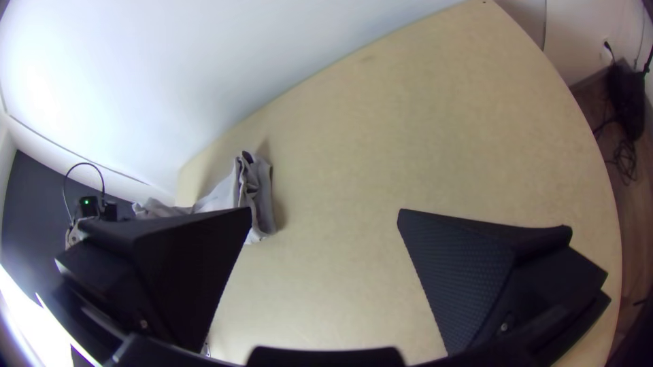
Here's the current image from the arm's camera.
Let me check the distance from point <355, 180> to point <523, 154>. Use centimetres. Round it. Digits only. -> 26
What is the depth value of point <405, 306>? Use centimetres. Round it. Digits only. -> 25
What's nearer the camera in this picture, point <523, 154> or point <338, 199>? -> point <523, 154>
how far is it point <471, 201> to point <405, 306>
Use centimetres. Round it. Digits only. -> 16
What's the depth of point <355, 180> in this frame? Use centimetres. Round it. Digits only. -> 37
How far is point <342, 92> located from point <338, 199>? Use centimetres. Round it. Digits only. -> 21
